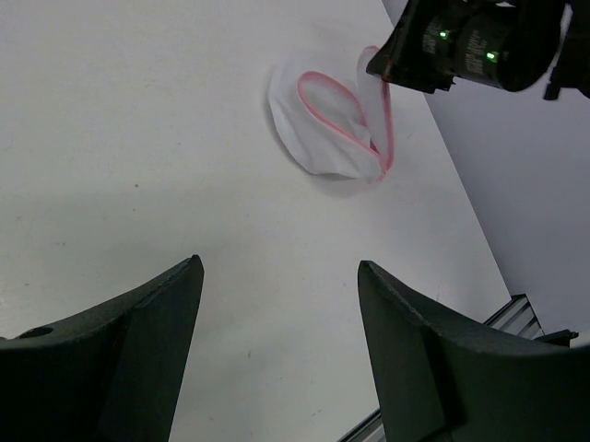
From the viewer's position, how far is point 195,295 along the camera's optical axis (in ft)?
0.466

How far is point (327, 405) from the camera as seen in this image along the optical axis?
0.355 metres

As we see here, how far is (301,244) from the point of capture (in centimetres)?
40.4

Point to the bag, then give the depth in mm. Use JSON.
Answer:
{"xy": [318, 129], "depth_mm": 431}

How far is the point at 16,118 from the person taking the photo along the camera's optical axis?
27.6cm

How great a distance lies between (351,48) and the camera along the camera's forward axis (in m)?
0.618

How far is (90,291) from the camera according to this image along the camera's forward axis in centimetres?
26.7

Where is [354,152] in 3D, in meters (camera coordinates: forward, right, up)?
(0.448, 0.075, 0.088)

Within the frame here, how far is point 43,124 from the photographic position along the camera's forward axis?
11.27 inches

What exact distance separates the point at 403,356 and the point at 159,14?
1.438ft

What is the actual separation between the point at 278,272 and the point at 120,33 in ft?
0.944

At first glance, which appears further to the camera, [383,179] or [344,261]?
[383,179]

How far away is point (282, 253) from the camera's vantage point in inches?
15.10

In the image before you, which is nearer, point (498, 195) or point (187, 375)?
point (187, 375)

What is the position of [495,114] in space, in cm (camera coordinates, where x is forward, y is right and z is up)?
(68.0, 38.4, 20.7)

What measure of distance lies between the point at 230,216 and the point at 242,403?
17.1 cm

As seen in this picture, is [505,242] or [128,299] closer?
[128,299]

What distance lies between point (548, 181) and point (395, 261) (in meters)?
0.366
